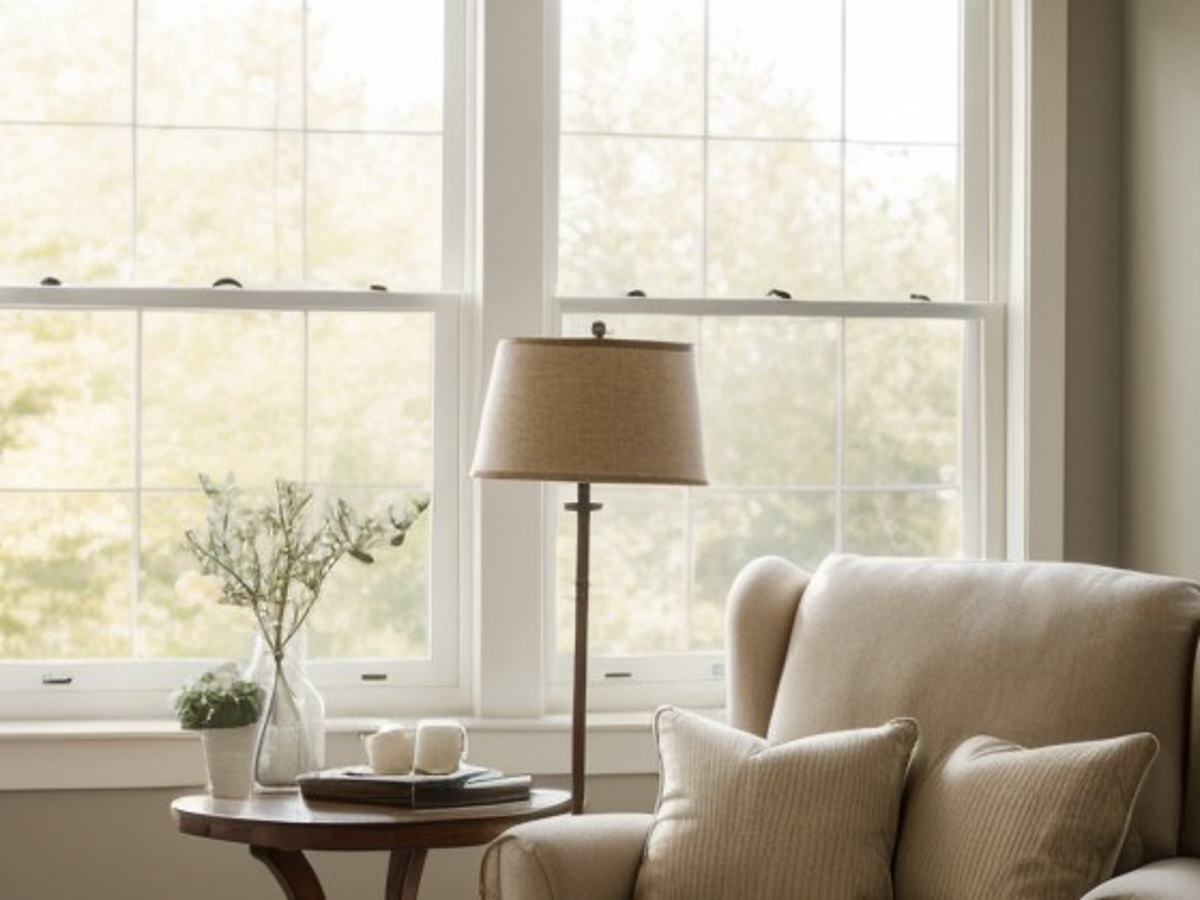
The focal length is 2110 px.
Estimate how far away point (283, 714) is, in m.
3.371
